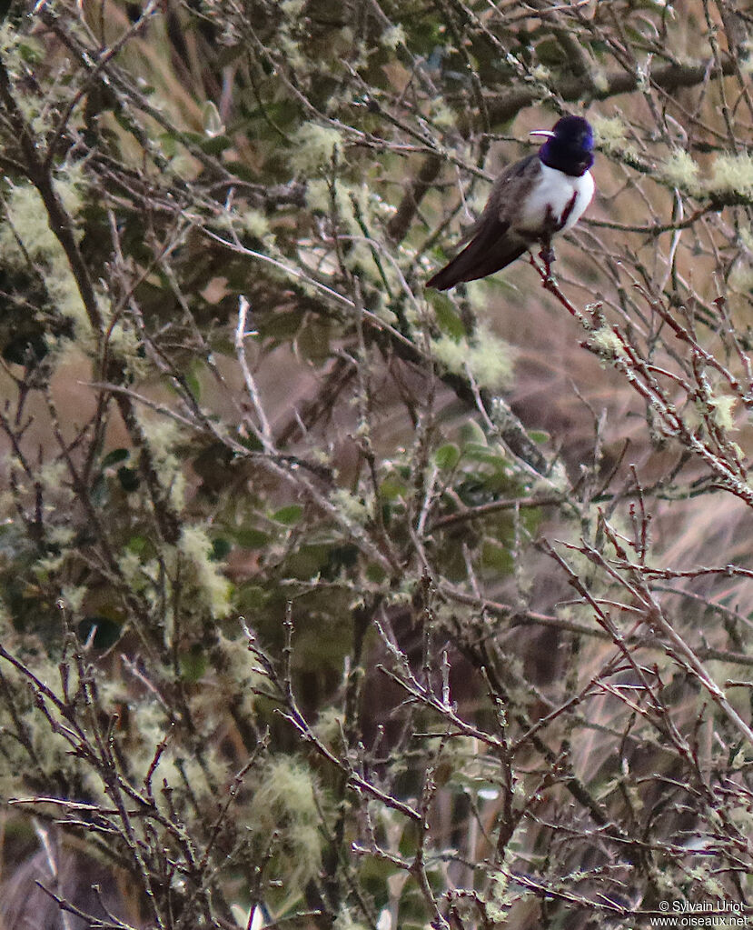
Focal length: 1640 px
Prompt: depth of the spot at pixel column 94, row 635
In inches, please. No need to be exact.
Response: Approx. 24 in

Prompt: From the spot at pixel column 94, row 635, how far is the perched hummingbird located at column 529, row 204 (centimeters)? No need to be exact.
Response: Approx. 23 cm

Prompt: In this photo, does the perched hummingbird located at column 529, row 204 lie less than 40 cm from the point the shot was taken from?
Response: No

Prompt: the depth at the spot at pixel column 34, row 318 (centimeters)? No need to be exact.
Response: Approx. 61 cm

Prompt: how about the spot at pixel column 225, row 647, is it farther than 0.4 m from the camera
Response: Yes

